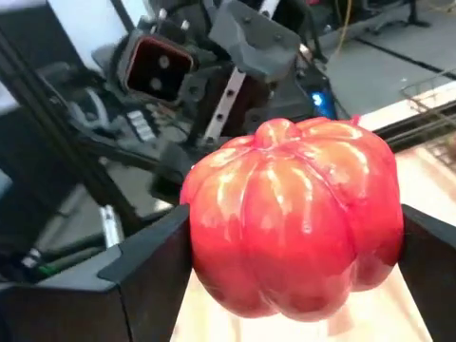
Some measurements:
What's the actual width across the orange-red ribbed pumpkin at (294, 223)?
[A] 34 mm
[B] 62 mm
[B] 62 mm
